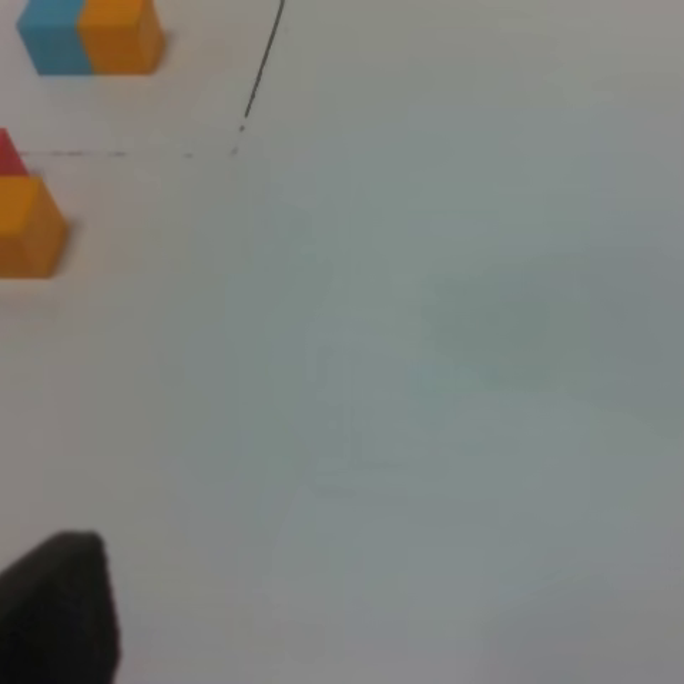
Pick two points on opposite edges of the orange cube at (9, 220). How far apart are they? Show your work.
Actual size ≈ 5.4 cm
Edge pixels: (9, 175), (9, 277)
Size in pixels = 277 − 175 = 102 px
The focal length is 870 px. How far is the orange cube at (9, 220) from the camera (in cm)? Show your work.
Distance from the camera = focal length × actual size ÷ size in pixels = 870 × 5.4 ÷ 102 = 46.1 cm
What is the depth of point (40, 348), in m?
0.441
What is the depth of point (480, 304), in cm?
45.8
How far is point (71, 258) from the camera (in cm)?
47.8
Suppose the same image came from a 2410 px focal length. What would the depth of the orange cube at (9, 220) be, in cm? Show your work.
Distance from the camera = focal length × actual size ÷ size in pixels = 2410 × 5.4 ÷ 102 = 127.6 cm
